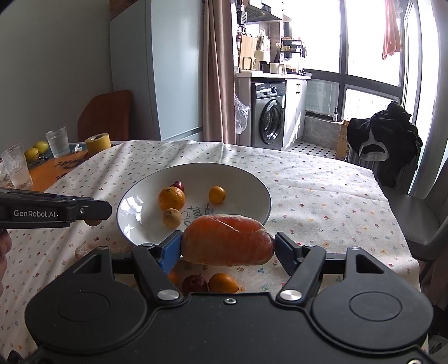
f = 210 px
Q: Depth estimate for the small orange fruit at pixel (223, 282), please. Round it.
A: 18 cm.
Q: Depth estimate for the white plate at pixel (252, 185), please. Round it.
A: 31 cm.
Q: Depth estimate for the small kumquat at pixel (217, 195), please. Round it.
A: 30 cm.
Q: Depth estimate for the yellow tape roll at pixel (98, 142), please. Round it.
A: 51 cm.
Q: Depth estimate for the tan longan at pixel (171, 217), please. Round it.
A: 25 cm.
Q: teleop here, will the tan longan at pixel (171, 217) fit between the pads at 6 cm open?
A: Yes.
